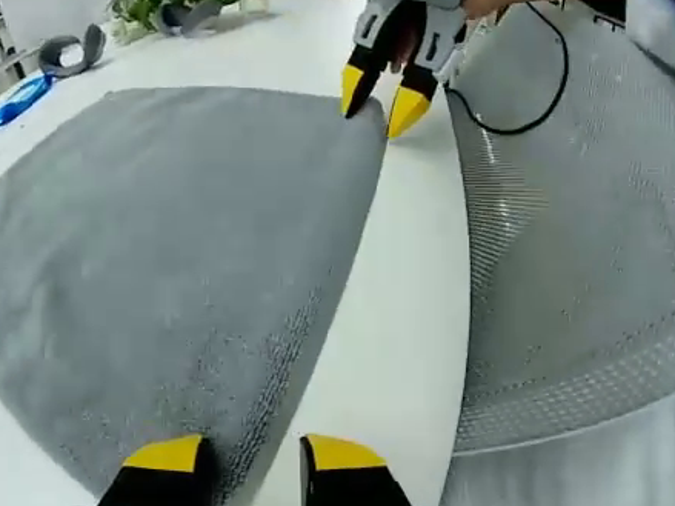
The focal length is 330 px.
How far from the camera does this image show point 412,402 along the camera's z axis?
5.25 inches

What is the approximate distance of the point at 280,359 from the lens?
13.4cm

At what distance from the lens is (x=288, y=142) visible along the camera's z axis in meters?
0.25

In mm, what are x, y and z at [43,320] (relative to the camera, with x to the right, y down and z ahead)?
(-164, 35, 126)

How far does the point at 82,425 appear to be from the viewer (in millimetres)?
97

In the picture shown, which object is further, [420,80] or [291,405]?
[420,80]

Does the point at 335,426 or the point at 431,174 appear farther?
the point at 431,174

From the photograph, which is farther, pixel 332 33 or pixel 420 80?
pixel 332 33

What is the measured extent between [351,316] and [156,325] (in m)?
0.10

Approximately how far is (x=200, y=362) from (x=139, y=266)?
72 millimetres

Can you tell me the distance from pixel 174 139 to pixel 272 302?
188mm

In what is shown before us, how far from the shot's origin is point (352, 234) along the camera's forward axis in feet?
0.63

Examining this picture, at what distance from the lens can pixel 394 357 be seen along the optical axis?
14.6 centimetres

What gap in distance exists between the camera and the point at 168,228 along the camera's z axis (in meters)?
0.18

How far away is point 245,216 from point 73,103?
0.41m

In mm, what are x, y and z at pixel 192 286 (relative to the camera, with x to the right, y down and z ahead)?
(-73, 16, 153)

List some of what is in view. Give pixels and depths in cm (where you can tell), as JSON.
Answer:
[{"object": "grey mesh chair", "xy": [601, 269]}, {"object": "flat grey terry towel", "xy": [156, 239], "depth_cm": 17.0}, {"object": "white round bench", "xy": [417, 316], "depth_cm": 16.2}]

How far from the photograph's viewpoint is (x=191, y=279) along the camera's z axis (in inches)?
6.13
